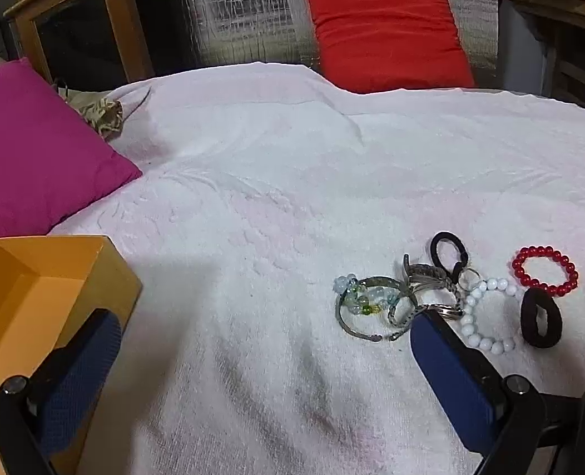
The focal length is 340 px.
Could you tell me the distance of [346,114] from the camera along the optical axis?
0.539m

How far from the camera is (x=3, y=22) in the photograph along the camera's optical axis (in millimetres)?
2424

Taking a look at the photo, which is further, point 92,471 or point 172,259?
point 172,259

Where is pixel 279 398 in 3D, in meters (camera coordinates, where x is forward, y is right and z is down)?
(0.201, -0.007, 0.103)

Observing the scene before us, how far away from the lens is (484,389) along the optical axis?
6.8 cm

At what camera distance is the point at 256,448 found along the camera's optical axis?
0.580 feet

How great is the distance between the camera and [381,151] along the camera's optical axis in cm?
42.9

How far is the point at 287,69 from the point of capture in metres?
0.621

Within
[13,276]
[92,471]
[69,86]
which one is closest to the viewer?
[92,471]

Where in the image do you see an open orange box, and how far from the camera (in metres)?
[8, 333], 0.248 metres

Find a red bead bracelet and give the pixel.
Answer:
(545, 270)

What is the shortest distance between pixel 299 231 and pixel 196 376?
0.549 feet

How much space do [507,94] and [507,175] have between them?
380 millimetres

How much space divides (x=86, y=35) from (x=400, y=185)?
36.23 inches

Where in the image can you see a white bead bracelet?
(489, 314)

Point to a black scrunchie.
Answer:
[539, 318]

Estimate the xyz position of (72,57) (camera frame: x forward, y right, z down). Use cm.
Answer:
(74.0, -63.8, -52.2)

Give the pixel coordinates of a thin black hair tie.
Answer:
(449, 253)

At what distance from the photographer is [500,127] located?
1.478 ft

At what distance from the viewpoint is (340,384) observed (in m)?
0.205

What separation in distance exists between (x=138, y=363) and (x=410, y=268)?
22.5cm

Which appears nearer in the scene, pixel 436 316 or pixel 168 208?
pixel 436 316
